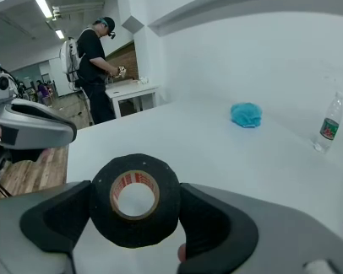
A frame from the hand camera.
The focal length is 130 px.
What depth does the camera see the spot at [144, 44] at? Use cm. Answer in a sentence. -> In camera coordinates, the spot at [144, 44] has a depth of 133.2 cm.
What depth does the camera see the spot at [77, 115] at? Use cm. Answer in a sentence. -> In camera coordinates, the spot at [77, 115] has a depth of 264.2 cm.
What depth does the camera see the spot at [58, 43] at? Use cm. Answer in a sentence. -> In camera coordinates, the spot at [58, 43] has a depth of 311.0 cm.
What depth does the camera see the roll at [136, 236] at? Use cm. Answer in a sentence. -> In camera coordinates, the roll at [136, 236] has a depth of 8.8 cm.
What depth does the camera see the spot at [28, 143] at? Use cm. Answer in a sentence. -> In camera coordinates, the spot at [28, 143] has a depth of 7.6 cm.
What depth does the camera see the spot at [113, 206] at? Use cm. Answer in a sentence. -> In camera coordinates, the spot at [113, 206] has a depth of 9.4 cm.
